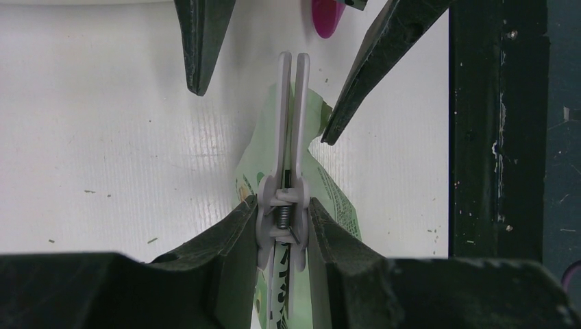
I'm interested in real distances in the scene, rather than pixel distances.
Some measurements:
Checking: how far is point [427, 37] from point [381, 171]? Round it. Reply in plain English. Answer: The 3D distance between point [427, 37] and point [381, 171] comes to 0.16m.
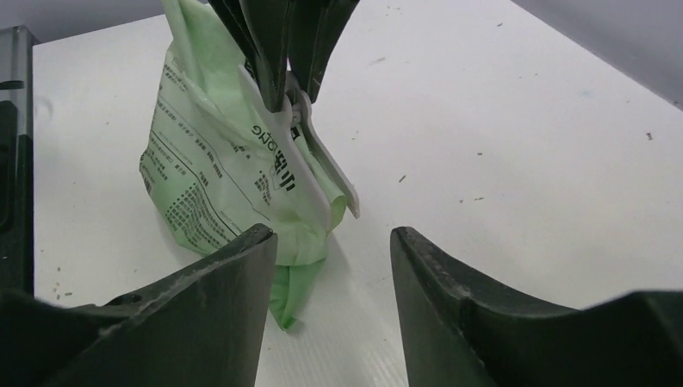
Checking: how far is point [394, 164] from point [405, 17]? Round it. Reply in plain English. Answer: The 3D distance between point [394, 164] and point [405, 17] comes to 0.30m.
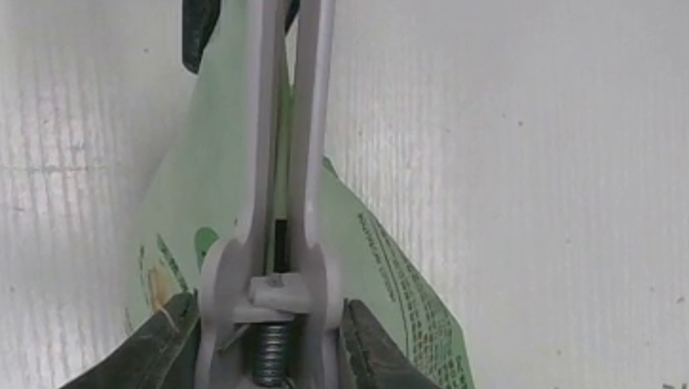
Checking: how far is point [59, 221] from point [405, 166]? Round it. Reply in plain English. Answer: The 3D distance between point [59, 221] and point [405, 166] comes to 0.14m.
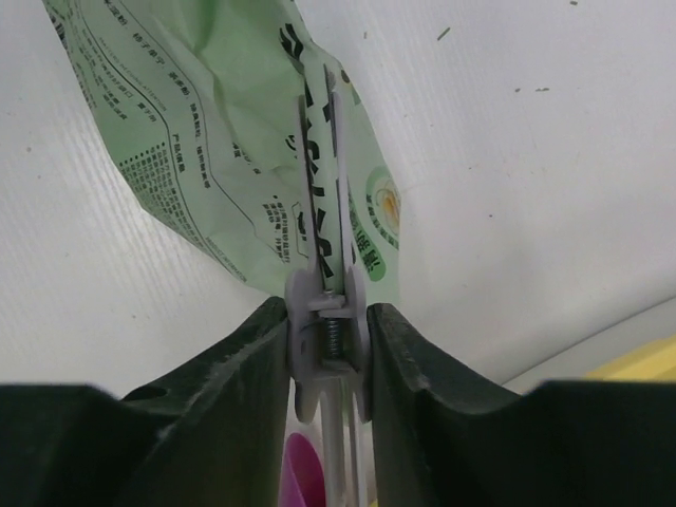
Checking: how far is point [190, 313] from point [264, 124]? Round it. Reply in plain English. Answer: The 3D distance between point [190, 313] and point [264, 124] comes to 0.16m.
